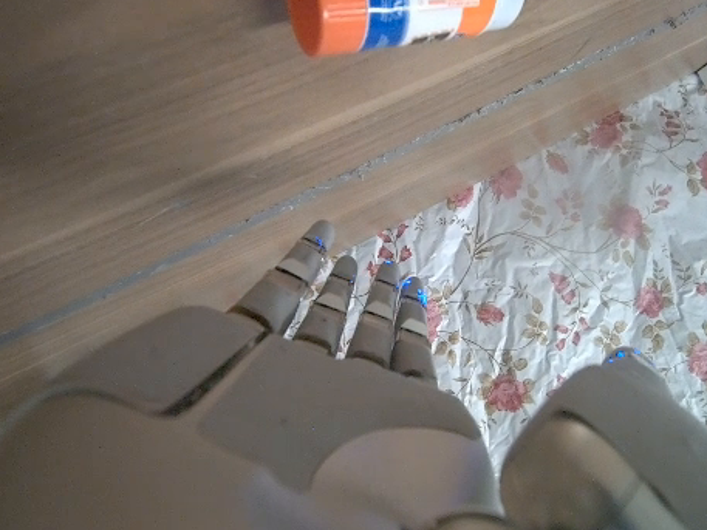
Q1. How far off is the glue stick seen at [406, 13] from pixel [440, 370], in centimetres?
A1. ~47.2 centimetres

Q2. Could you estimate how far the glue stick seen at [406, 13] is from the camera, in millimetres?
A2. Close to 118 millimetres.

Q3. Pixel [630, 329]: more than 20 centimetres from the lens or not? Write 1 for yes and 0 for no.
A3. 1

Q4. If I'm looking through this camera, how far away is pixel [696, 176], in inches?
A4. Roughly 20.7 inches from the viewpoint.

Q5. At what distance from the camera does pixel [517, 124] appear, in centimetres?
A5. 37.4 centimetres, roughly.

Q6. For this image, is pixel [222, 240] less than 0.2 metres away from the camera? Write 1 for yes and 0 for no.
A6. 0

